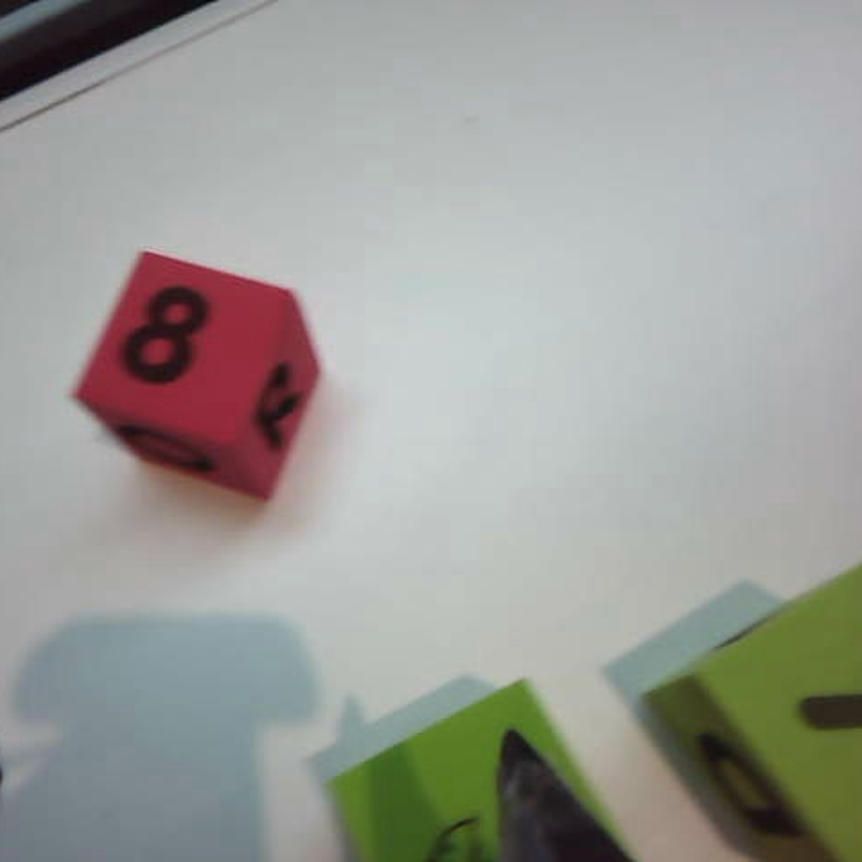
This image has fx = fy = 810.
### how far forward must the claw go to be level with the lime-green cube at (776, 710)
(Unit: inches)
2.4 in.

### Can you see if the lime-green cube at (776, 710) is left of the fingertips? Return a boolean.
False

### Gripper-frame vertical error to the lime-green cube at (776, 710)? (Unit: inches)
Down by 2.2 in.

